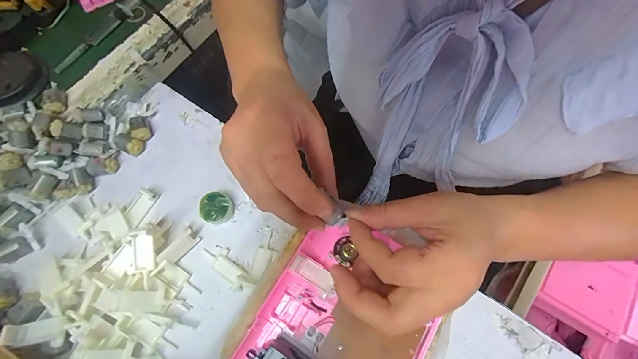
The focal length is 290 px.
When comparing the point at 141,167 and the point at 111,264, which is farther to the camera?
the point at 141,167

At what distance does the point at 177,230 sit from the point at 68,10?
1.279 ft

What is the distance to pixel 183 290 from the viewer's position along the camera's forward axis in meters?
0.295

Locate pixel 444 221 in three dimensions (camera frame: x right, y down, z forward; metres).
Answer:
(0.081, 0.027, 0.191)

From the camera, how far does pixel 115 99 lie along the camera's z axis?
0.365 metres

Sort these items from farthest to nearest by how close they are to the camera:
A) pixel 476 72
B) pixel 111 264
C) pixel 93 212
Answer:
pixel 93 212 > pixel 111 264 > pixel 476 72

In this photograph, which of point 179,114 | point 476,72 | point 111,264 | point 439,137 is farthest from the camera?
point 179,114

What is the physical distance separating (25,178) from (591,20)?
1.612 ft

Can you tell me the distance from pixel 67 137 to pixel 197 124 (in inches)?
5.53

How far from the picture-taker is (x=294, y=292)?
266mm

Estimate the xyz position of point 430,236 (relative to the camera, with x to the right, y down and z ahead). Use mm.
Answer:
(72, 37, 191)

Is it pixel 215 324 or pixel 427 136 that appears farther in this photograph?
pixel 215 324

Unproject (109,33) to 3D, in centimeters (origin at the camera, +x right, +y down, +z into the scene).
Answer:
(-29.1, -20.3, 41.0)

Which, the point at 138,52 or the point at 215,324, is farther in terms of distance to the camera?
the point at 138,52

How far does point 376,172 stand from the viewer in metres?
0.342

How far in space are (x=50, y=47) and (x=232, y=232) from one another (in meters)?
0.368

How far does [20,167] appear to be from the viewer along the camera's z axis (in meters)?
0.316

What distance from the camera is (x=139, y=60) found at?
1.245ft

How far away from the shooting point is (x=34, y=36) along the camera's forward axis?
405 mm

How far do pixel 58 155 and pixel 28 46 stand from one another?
197mm

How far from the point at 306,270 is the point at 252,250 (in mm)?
73

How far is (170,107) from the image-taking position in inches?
14.57

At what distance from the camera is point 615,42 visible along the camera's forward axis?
0.500 feet
